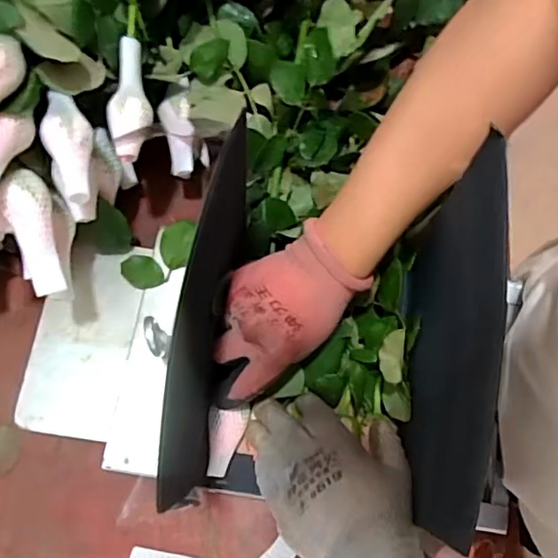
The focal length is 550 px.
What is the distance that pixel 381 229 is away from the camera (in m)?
0.380

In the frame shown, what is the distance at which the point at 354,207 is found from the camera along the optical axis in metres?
0.377

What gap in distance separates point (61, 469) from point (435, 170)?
389mm

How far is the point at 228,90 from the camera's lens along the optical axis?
48.6cm

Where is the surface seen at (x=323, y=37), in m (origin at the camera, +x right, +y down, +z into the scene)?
(0.039, -0.191, 0.465)

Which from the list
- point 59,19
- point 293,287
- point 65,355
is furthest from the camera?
point 65,355

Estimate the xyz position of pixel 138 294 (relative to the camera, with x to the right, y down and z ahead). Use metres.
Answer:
(-0.121, 0.016, 0.507)

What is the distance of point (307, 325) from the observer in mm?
390

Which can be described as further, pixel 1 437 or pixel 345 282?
pixel 1 437

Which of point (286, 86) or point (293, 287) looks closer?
point (293, 287)

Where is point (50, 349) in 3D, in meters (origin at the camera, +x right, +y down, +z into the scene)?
(-0.193, 0.063, 0.491)

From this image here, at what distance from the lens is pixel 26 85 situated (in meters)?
0.400

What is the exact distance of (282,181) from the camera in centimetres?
50.0

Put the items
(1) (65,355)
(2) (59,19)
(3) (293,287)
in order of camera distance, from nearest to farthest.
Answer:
1. (3) (293,287)
2. (2) (59,19)
3. (1) (65,355)

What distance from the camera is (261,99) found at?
1.630 feet

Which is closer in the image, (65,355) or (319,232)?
(319,232)

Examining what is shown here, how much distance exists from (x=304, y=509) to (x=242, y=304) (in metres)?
0.144

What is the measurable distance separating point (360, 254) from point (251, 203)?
0.126m

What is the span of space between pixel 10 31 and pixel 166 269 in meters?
0.203

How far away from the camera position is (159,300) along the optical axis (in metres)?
0.501

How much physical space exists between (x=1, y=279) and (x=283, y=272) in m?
0.294

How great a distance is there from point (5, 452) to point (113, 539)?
122 millimetres

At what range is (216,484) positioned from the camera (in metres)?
0.439
